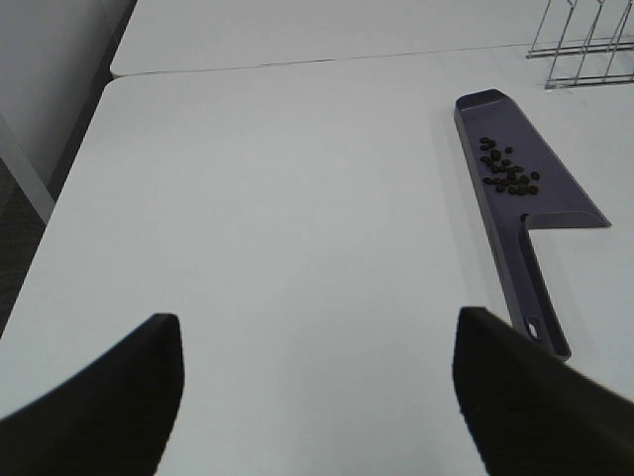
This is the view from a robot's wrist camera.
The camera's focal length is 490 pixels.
Query: For alignment with the dustpan at (515, 198), would you move the gripper left or right?
Result: right
